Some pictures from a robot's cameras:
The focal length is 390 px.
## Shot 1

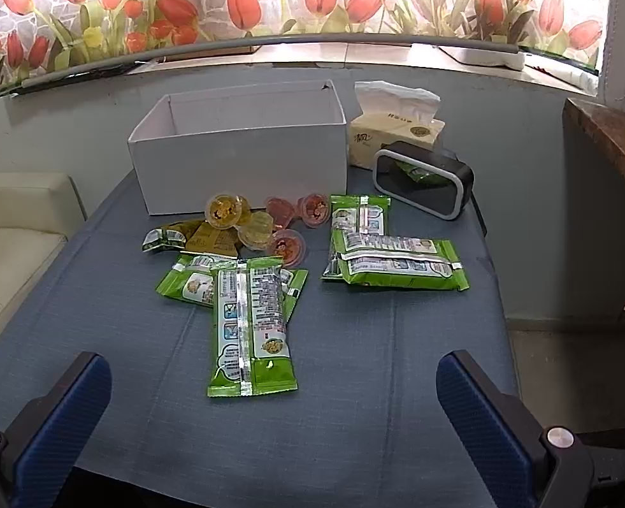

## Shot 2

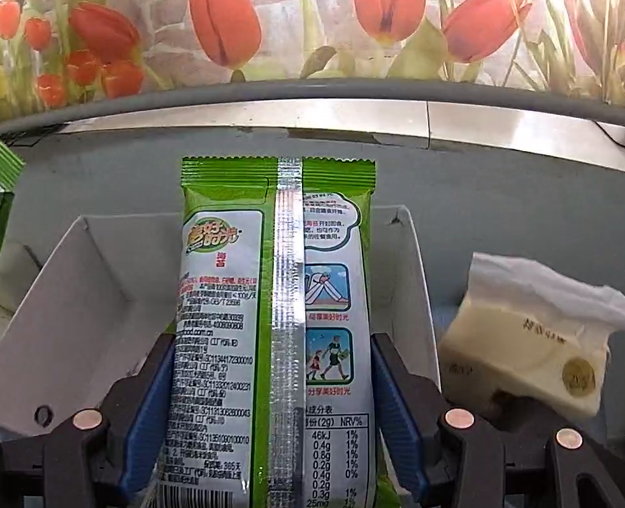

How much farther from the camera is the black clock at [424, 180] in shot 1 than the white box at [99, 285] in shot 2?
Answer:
0.158 m
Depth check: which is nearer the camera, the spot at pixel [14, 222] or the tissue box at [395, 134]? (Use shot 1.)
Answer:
the tissue box at [395, 134]
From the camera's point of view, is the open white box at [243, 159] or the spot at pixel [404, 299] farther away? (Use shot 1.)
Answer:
the open white box at [243, 159]
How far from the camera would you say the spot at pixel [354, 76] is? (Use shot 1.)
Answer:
approximately 0.696 m
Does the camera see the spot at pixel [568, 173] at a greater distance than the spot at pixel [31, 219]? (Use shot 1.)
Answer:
nope
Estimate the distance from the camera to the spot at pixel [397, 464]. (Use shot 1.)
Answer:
approximately 0.278 m
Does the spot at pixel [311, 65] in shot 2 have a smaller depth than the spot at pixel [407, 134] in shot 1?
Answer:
yep
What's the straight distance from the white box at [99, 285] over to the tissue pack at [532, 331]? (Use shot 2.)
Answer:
approximately 0.377 m
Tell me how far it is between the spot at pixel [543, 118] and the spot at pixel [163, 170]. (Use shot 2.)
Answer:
approximately 0.464 m
